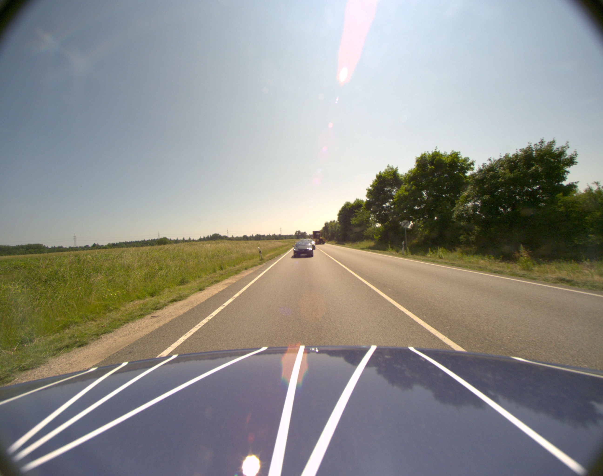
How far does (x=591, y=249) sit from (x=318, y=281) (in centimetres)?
1183

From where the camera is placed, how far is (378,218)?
29980mm

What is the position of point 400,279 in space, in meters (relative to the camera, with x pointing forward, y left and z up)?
(7.83, -3.64, -1.47)

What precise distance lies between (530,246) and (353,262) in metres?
9.44

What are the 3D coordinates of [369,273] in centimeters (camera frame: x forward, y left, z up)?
(930, -294, -147)

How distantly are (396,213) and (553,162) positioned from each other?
15.0m

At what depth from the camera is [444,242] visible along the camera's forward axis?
59.0 ft

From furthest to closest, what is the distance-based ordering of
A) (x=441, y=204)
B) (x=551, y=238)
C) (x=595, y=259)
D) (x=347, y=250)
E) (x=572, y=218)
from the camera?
(x=347, y=250) → (x=441, y=204) → (x=551, y=238) → (x=572, y=218) → (x=595, y=259)

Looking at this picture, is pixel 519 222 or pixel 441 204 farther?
pixel 441 204

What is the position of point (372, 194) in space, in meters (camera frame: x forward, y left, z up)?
(29.35, -9.66, 6.32)

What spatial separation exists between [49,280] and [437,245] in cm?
2383

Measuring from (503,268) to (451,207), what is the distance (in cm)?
1126

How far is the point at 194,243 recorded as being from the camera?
124 ft

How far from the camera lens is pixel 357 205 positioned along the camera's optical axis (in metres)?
48.6

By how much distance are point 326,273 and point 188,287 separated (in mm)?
5931

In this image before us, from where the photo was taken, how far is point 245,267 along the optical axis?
507 inches

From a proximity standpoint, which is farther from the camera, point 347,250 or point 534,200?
point 347,250

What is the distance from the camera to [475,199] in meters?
15.3

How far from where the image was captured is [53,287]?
21.7ft

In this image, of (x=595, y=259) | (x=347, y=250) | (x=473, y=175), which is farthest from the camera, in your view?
(x=347, y=250)

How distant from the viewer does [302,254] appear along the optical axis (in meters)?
17.5

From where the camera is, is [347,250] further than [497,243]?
Yes

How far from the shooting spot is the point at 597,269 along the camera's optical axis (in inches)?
310
